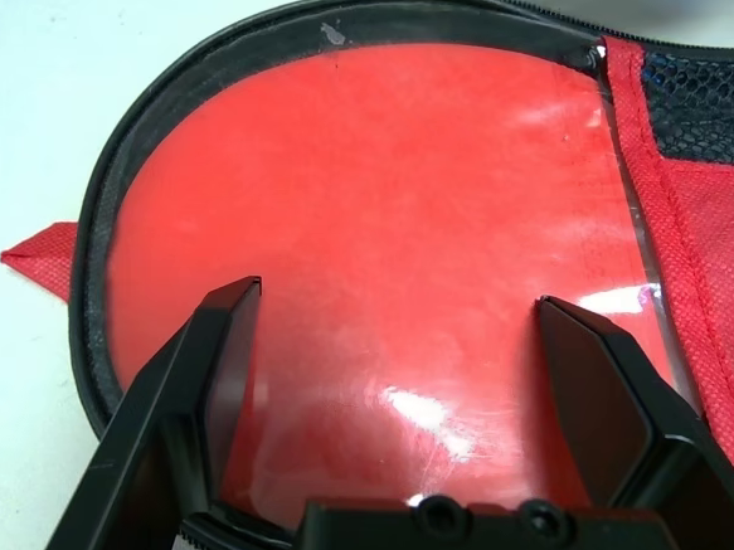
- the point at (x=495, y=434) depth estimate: 11.5 centimetres
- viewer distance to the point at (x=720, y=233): 14.1 centimetres
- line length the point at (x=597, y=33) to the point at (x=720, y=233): 7.2 centimetres
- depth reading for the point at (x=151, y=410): 7.7 centimetres
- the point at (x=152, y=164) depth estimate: 14.5 centimetres
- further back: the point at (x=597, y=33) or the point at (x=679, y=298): The point at (x=597, y=33)
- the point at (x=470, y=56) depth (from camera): 15.9 centimetres
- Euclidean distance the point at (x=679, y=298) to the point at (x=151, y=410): 12.9 centimetres
